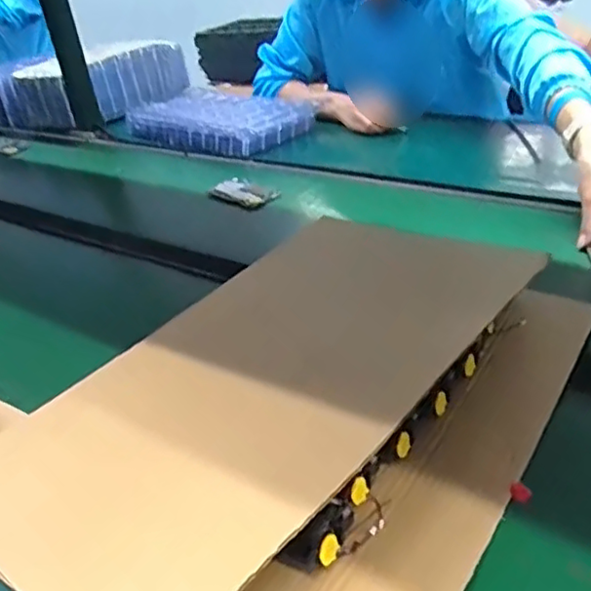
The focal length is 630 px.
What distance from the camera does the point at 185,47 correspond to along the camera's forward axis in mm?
2320

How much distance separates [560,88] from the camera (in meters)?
0.848

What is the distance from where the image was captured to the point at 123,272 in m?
1.435

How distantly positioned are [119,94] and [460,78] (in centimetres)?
71.7

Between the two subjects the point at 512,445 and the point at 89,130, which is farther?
the point at 89,130

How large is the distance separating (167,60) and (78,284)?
0.555 meters

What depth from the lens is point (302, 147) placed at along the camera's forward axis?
1.224 meters

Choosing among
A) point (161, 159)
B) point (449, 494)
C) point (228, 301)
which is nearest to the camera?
point (449, 494)

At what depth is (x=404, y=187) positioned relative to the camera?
109.3 cm

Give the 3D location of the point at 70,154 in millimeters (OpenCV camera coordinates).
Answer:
(-490, -307, 1376)

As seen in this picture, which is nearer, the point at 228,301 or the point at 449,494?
the point at 449,494

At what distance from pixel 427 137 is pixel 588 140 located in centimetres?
57.1

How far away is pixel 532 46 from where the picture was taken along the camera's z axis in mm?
926

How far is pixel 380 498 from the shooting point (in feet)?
1.560

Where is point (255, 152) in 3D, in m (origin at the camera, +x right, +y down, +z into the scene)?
(-0.074, -0.260, 1.146)

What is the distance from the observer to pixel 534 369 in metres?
0.576

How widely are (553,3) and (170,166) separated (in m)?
1.132

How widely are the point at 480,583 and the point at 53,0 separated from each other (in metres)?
1.086

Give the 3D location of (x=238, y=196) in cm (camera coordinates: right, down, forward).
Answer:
(-9.1, -15.8, 100.7)

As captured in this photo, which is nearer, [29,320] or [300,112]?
[300,112]

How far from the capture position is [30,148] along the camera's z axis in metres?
1.405

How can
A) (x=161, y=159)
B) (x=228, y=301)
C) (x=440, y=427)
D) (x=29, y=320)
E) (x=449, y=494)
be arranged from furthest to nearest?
(x=29, y=320), (x=161, y=159), (x=228, y=301), (x=440, y=427), (x=449, y=494)

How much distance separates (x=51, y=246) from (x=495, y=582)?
3.816 ft
